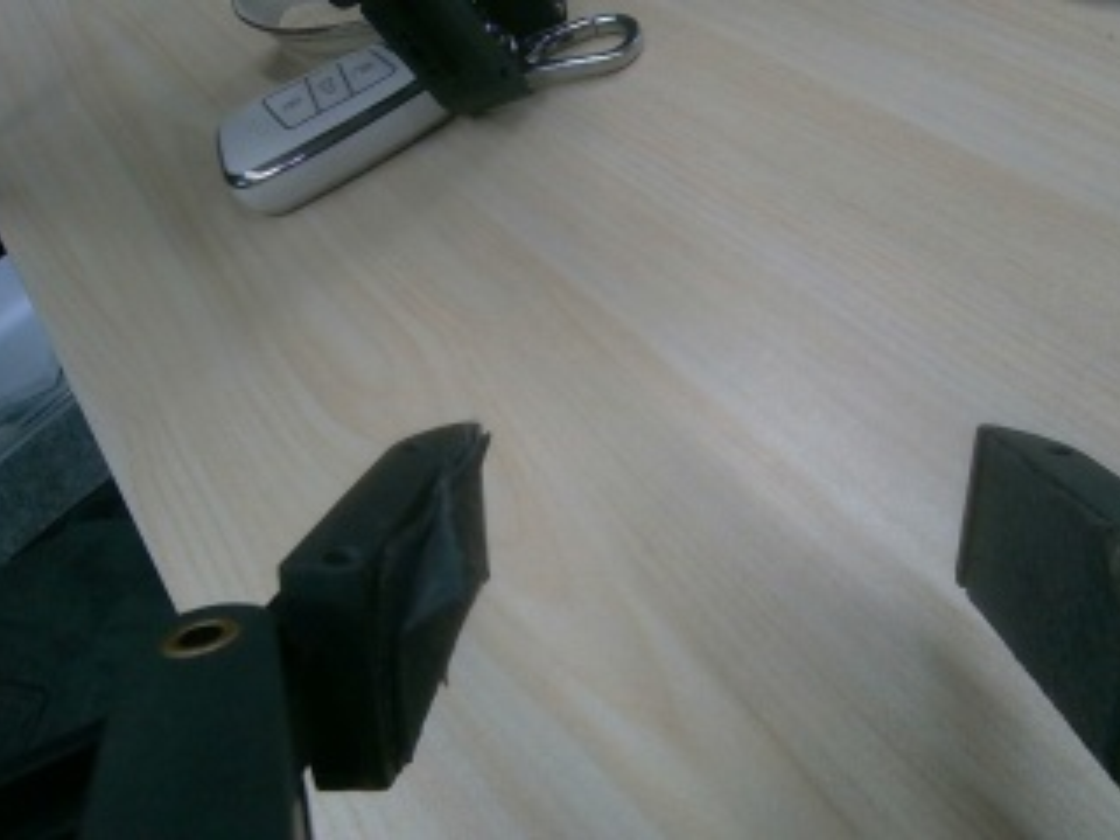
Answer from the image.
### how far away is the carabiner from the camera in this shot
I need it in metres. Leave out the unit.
0.212

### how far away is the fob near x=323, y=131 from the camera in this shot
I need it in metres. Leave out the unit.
0.202

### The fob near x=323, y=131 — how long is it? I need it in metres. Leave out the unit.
0.058

